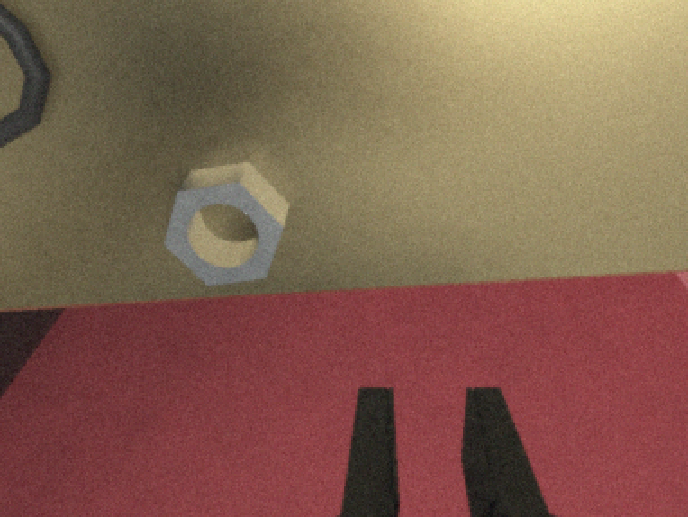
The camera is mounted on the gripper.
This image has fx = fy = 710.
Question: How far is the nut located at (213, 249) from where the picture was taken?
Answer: Around 0.181 meters.

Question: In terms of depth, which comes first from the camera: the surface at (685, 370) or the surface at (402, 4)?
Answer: The surface at (402, 4), it seems.

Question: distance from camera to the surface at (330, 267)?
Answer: The depth is 0.189 meters.

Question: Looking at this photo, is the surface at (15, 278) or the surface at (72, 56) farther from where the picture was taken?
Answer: The surface at (15, 278) is farther.

